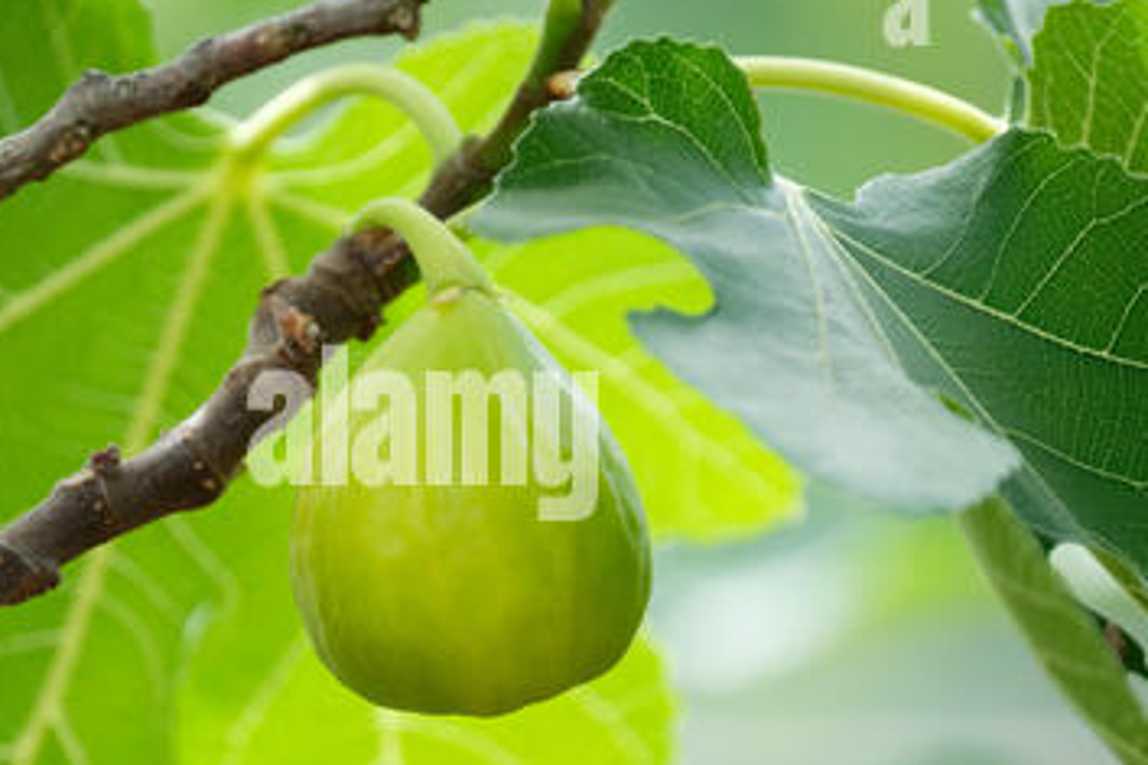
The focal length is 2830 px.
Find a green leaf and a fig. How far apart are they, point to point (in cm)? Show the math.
Green leaf: at (756, 268), depth: about 30.8 cm
Fig: at (463, 512), depth: about 31.8 cm
Gap across the image: about 4.1 cm
Depth gap = 31.8 - 30.8 = 1.0 cm
Straight-line distance = sqrt(gap across the image^2 + depth gap^2) = sqrt(4.1^2 + 1.0^2) = 4.2 cm
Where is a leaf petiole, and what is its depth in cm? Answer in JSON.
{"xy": [873, 92], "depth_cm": 39.7}
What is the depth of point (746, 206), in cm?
32.0
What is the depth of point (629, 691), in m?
0.482
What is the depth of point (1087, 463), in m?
0.316
